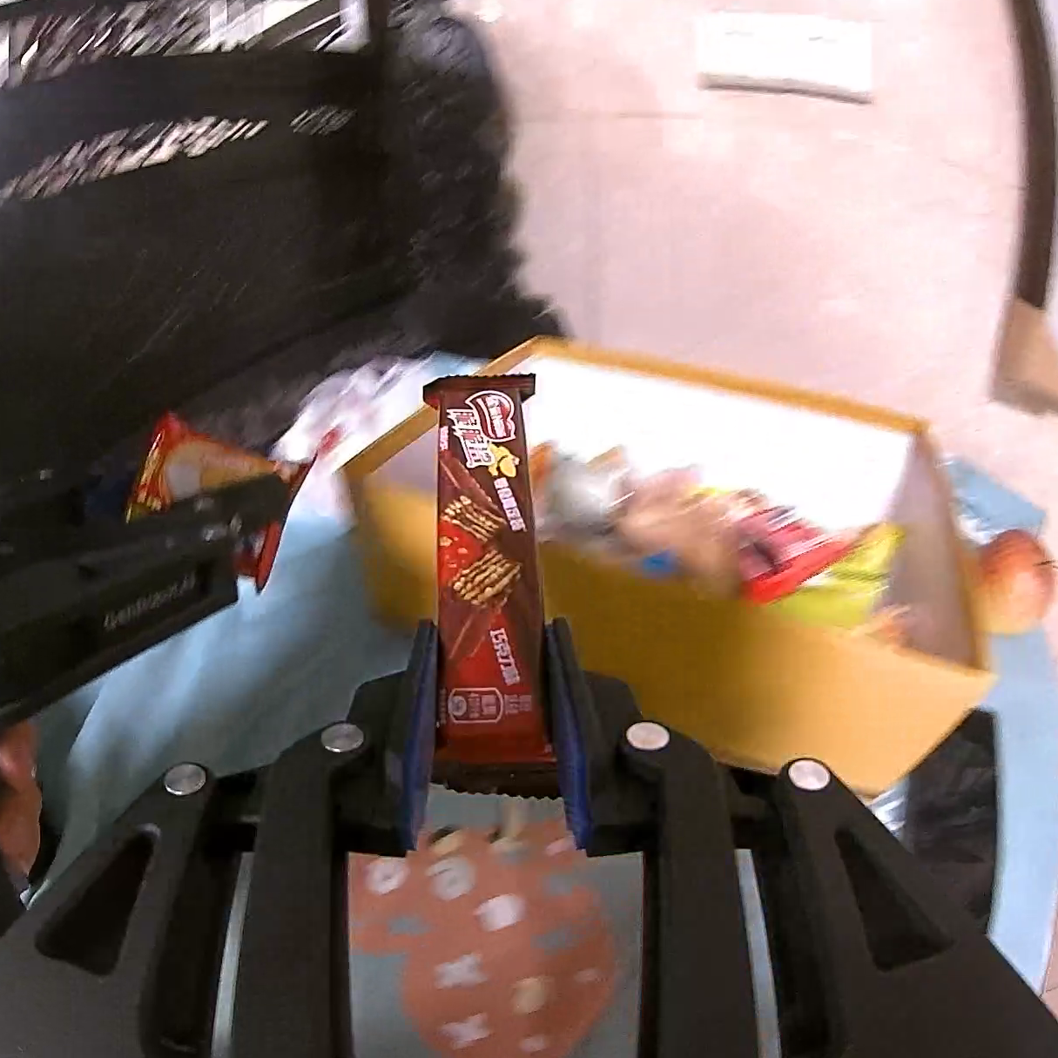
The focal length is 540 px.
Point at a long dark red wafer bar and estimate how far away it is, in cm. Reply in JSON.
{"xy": [486, 559], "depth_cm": 12.9}
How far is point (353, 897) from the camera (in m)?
0.200
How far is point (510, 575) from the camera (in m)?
0.127
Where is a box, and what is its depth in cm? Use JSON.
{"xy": [677, 655], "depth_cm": 21.7}
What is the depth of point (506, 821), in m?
0.234
